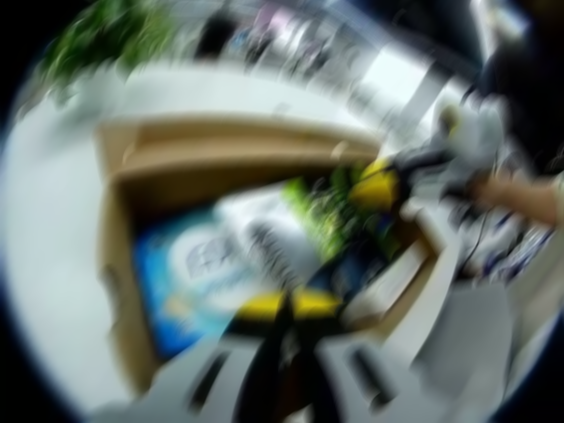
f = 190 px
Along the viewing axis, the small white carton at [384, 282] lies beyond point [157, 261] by 2.7 centimeters.
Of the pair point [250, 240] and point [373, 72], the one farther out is point [373, 72].
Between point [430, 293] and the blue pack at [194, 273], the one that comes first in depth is the blue pack at [194, 273].
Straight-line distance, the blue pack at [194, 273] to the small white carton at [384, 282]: 15.5 centimeters.
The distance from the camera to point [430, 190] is 13.8 centimeters.
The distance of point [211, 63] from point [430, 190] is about 281.4 centimeters.
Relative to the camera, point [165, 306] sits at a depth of 9.6 centimeters.
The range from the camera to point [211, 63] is 177.2 centimeters.
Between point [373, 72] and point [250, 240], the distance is 611.6 centimeters.
